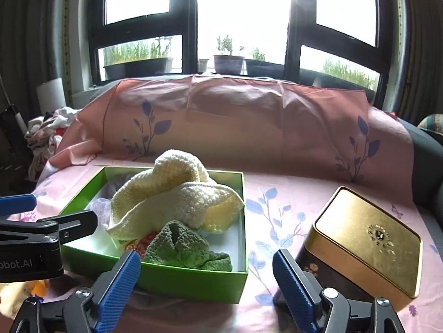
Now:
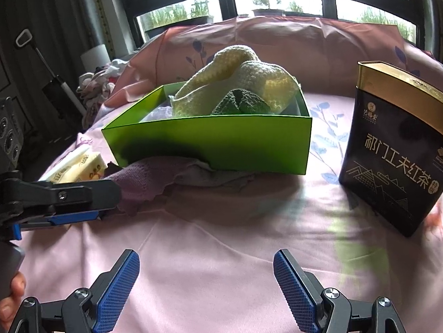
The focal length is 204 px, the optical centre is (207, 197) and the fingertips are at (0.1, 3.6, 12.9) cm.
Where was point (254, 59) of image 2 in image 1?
[197, 177]
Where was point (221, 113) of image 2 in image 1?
[156, 253]
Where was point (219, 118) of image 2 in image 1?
[153, 267]
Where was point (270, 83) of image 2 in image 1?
[212, 207]
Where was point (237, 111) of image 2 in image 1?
[173, 252]
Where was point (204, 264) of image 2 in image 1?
out of view
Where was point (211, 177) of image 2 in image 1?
[149, 303]
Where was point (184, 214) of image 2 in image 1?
out of view
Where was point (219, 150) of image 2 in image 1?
[155, 283]
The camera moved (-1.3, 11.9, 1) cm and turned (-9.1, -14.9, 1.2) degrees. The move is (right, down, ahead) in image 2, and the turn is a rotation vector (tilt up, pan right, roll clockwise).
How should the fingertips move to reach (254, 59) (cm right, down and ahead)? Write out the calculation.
Match in image 1: (197, 177)
Lens distortion: too large to triangulate
Depth by eye ≈ 22.0 cm
Right of the camera ≈ 6.3 cm
Down from the camera ≈ -18.2 cm
Offset = (right, down, depth) - fingertips = (6.3, -18.2, 22.0) - (0.1, 3.6, 12.9) = (6.2, -21.8, 9.1) cm
Between the fingers? no
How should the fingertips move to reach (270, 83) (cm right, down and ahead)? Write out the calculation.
Match in image 1: (212, 207)
Lens distortion: too large to triangulate
Depth by eye ≈ 21.9 cm
Right of the camera ≈ 7.9 cm
Down from the camera ≈ -14.2 cm
Offset = (right, down, depth) - fingertips = (7.9, -14.2, 21.9) - (0.1, 3.6, 12.9) = (7.8, -17.8, 9.0) cm
Between the fingers? no
